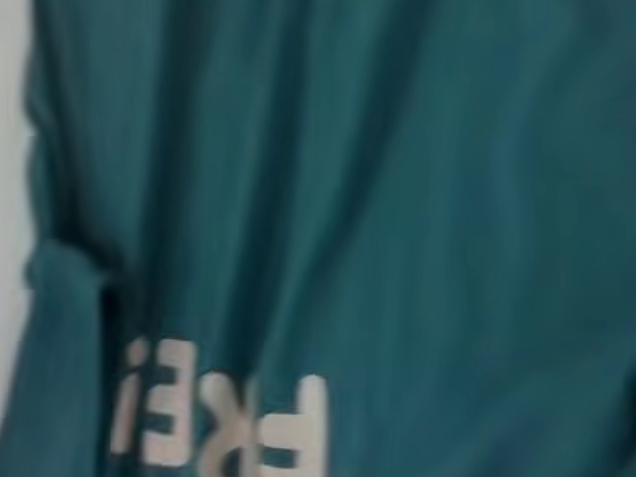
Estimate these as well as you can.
The scene depth at pixel (204, 42) is 43.9 centimetres.
Straight-line distance, pixel (100, 215) to pixel (449, 300): 23.1 centimetres.
The additional distance from the camera to pixel (36, 263), beyond pixel (225, 252), is 8.9 centimetres.
The Euclidean distance from pixel (563, 229) to pixel (181, 167) measures 20.5 centimetres.
The segment joining pixel (225, 252) and pixel (204, 42) has a length of 10.4 centimetres.
Pixel (181, 167) appears at a camera distance of 44.4 centimetres.
Seen from the camera, of pixel (100, 215) and pixel (449, 300) the further one is pixel (100, 215).
